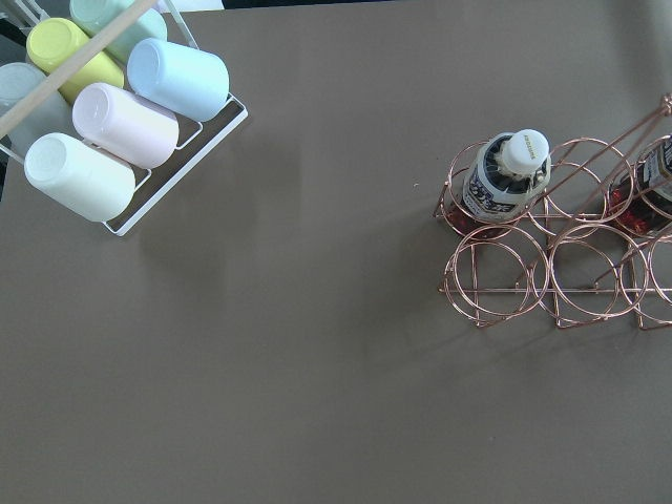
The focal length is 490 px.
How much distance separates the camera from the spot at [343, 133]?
24.4 inches.
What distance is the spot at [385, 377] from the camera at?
21.3 inches.
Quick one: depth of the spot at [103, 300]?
23.1 inches.
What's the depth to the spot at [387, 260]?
22.6 inches.
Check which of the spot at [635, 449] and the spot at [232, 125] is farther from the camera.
The spot at [232, 125].
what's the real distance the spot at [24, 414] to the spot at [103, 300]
6.0 inches.
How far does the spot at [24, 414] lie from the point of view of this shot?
22.0 inches.
